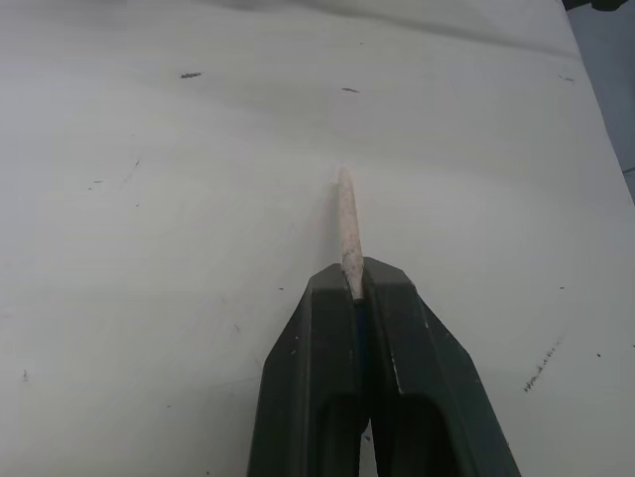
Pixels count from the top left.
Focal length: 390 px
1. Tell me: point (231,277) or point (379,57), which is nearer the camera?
Point (231,277)
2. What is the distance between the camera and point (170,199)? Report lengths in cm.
11.7 cm
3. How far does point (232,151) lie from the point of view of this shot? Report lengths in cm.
12.9 cm
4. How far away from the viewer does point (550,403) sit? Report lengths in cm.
9.3 cm
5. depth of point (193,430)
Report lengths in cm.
8.5 cm
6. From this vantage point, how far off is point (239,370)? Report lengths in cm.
9.2 cm
